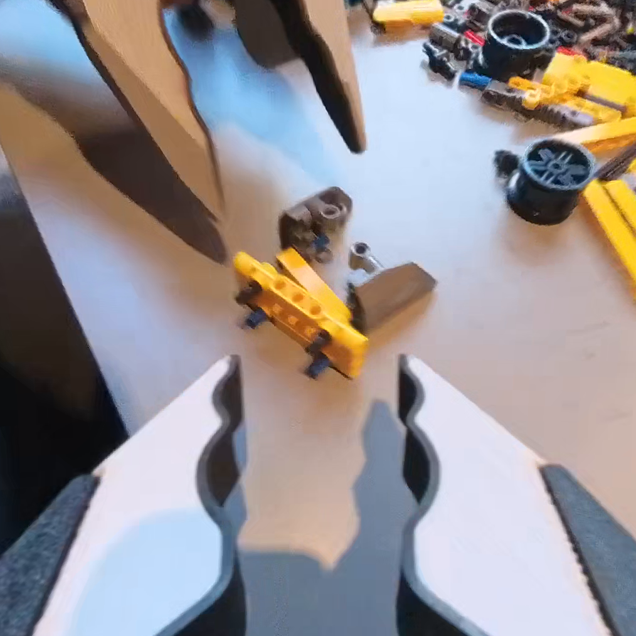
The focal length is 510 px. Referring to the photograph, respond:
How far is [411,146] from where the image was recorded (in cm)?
26.0

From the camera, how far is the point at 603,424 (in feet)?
0.59

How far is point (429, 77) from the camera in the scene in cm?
28.9

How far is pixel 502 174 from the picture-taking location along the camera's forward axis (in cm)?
25.0

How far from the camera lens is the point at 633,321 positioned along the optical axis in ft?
0.67

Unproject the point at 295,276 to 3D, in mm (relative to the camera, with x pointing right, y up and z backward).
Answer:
(-8, 13, -199)

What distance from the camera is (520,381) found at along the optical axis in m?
0.19

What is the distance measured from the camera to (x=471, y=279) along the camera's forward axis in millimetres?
216

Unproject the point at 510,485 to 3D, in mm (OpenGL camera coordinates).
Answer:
(35, -30, -86)

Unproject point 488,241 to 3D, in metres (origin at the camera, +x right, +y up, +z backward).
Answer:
(0.075, 0.030, -0.228)

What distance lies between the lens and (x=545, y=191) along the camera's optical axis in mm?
218

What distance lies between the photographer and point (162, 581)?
2.61 inches
